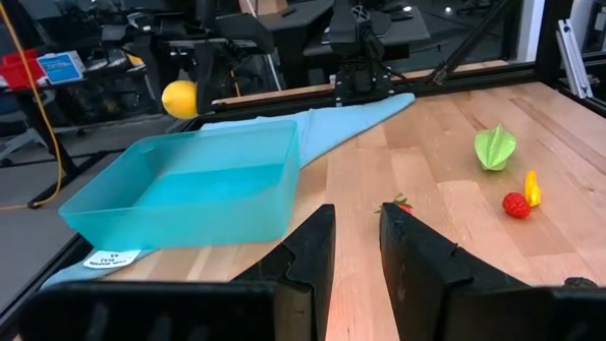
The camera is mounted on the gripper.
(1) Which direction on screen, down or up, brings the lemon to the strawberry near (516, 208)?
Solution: down
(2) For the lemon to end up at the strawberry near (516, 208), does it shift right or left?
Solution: right
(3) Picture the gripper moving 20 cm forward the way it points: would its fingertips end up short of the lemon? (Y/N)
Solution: Y
